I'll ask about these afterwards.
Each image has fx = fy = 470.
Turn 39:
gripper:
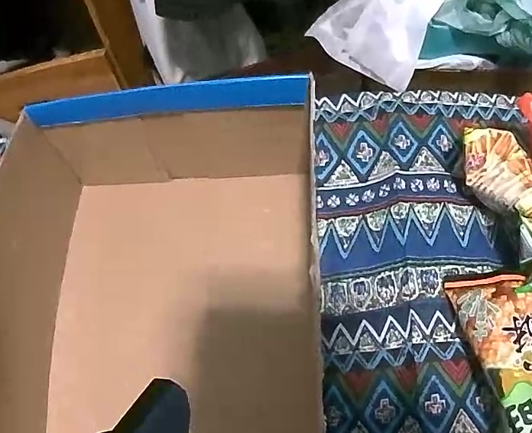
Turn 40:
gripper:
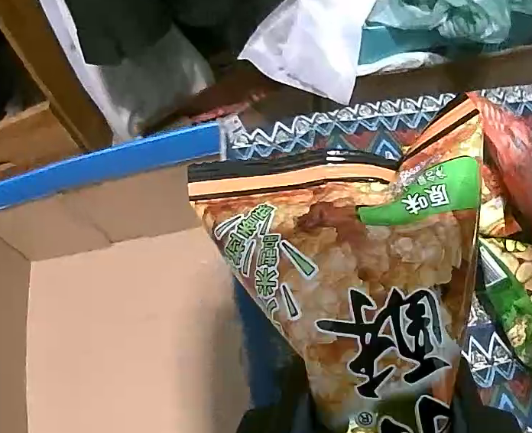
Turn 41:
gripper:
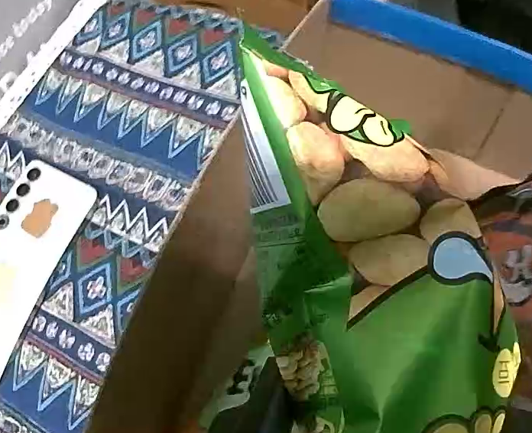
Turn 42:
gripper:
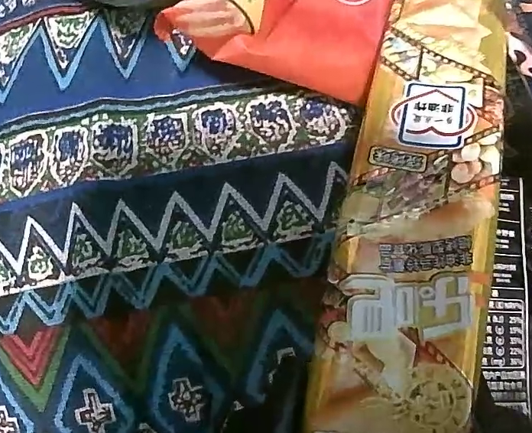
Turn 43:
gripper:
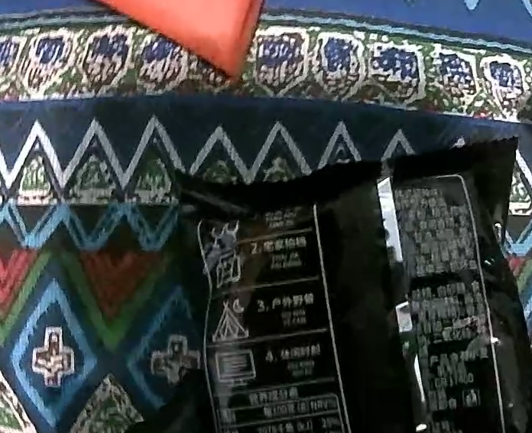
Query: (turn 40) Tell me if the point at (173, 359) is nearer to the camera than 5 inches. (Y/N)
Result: N
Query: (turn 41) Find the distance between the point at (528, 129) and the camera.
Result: Close to 10.7 inches.
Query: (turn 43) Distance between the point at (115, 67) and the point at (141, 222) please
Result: ~1.7 inches
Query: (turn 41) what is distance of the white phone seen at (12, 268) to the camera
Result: The white phone seen at (12, 268) sits about 11.9 inches away.
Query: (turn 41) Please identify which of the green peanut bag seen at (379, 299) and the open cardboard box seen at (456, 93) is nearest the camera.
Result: The green peanut bag is closer to the camera.
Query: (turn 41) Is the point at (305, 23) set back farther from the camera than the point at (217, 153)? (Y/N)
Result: Y
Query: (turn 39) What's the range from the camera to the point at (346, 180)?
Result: Around 14.8 inches.
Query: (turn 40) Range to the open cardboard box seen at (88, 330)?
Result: Somewhere near 13.7 inches.
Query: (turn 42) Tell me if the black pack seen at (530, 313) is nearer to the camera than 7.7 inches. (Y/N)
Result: Y
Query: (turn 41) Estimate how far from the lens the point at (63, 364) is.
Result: That's 11.0 inches.
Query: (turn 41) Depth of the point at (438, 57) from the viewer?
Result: That's 10.3 inches.
